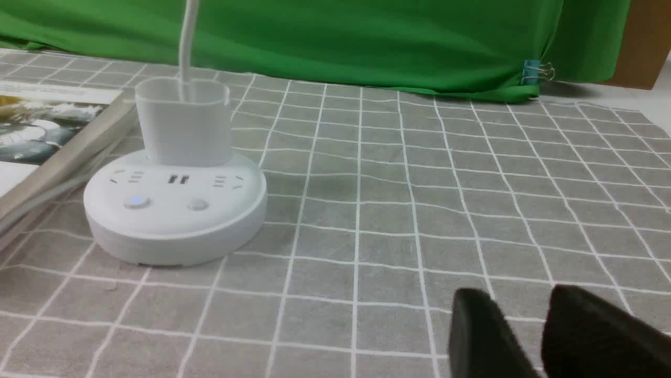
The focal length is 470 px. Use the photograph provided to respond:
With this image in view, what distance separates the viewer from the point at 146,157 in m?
0.400

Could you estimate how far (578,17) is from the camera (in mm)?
689

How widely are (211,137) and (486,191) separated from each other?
0.267 meters

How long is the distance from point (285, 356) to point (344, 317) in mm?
49

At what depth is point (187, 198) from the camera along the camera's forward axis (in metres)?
0.360

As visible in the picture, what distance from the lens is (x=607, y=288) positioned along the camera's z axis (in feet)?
1.220

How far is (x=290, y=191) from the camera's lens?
0.438 metres

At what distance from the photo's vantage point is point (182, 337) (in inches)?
11.65

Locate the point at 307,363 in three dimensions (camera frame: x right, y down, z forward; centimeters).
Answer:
(-2.3, 10.1, 29.0)

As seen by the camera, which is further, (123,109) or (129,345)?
(123,109)

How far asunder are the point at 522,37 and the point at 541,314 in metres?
0.467

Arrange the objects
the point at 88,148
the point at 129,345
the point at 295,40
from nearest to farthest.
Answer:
1. the point at 129,345
2. the point at 88,148
3. the point at 295,40

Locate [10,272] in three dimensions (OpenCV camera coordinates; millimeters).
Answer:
(-227, 51, 323)

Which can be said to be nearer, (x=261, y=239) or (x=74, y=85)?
(x=261, y=239)

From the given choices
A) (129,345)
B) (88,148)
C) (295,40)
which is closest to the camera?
(129,345)

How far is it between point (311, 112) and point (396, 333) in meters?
0.346

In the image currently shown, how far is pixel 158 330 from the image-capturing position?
298 mm

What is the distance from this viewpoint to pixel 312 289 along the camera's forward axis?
13.39 inches

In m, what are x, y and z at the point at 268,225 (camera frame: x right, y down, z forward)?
(-0.064, 0.023, 0.394)

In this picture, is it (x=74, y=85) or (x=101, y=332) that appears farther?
(x=74, y=85)

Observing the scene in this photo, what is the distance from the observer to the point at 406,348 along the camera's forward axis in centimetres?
30.6

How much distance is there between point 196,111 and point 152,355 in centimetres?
18.2

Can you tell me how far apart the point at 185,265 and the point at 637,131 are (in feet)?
1.965
